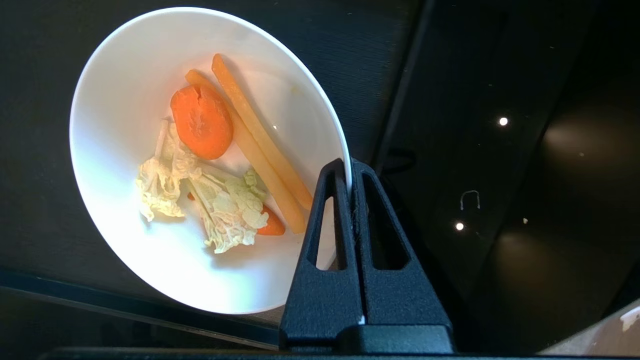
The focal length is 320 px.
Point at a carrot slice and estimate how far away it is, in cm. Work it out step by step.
Pixel: (198, 108)
Opposite edges: (191, 85), (214, 158)
Apparent size = √((214 - 191)² + (158 - 85)²) = 77 px
True size ≈ 3.6 cm
Depth = focal length × true size / apparent size = 320 × 3.6 / 77 = 15.0 cm
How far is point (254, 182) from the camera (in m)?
0.169
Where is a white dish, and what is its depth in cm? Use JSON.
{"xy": [234, 281], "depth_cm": 15.9}
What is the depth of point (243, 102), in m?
0.152
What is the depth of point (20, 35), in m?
0.177
